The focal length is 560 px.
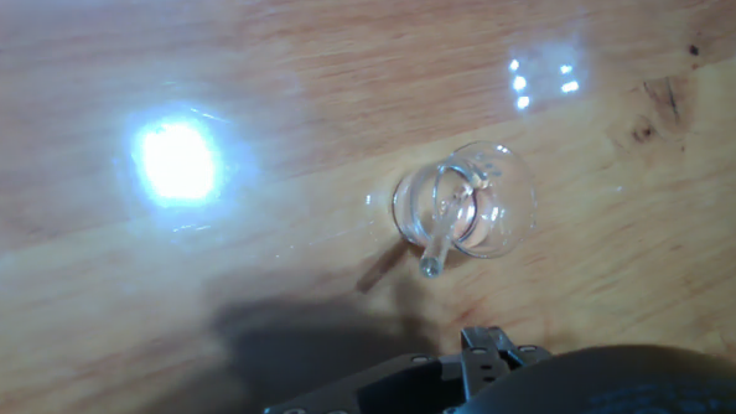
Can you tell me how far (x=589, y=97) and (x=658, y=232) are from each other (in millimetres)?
133

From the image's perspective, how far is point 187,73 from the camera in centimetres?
38.5

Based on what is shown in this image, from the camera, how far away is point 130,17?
1.236 ft

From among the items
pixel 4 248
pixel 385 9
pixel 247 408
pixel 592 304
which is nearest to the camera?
pixel 4 248

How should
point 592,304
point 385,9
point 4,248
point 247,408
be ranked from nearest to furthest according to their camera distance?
point 4,248
point 247,408
point 385,9
point 592,304

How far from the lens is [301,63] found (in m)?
0.404

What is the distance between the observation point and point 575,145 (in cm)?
46.1

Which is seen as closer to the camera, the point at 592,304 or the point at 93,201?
the point at 93,201

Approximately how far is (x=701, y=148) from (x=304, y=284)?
0.371 meters

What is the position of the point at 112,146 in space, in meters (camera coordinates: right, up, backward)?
(-0.166, 0.039, -0.371)

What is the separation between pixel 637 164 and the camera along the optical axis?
1.560ft

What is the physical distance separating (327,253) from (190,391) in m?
0.129

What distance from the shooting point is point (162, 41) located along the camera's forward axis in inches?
15.02

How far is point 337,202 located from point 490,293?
0.141 m

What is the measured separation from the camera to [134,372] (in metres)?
0.370

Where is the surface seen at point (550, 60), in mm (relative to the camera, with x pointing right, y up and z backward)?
(150, 120, -457)

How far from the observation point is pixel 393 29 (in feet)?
1.389

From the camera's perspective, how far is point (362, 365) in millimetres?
410

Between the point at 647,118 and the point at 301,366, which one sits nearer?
the point at 301,366

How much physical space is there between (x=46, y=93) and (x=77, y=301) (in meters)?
0.133

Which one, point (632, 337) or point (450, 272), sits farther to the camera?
point (632, 337)

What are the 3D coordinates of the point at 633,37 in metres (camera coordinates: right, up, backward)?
(0.228, 0.145, -0.478)

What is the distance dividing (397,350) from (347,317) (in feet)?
0.150
